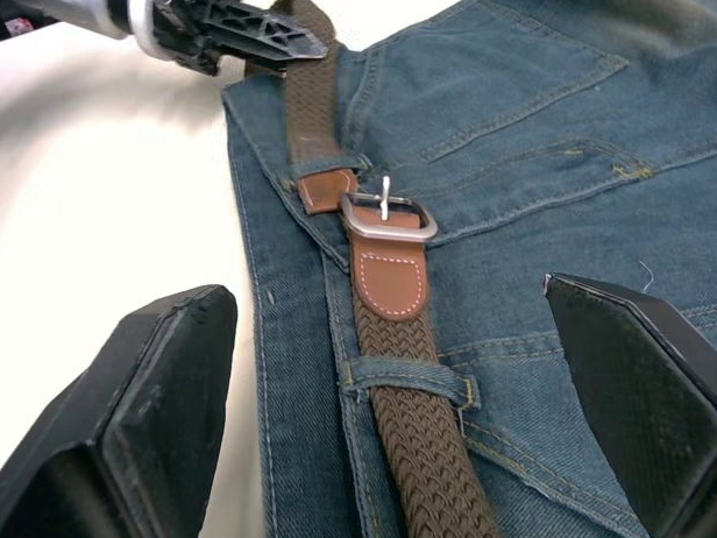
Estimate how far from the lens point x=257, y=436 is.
6.0 inches

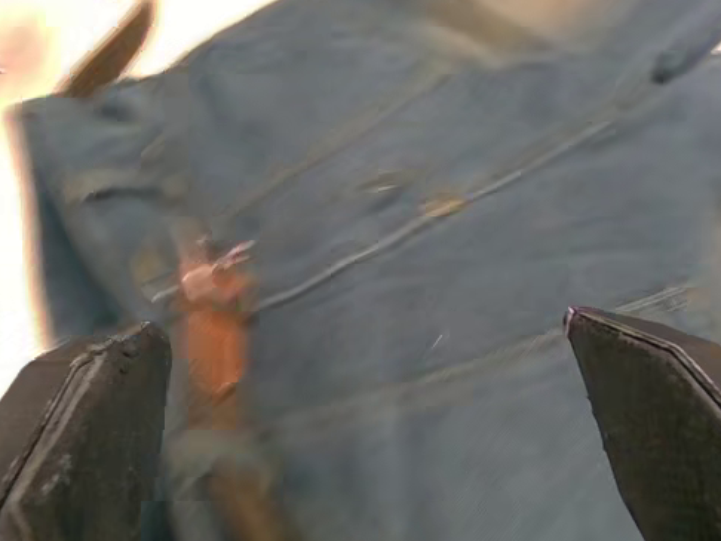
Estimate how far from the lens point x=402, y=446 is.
7.9 inches

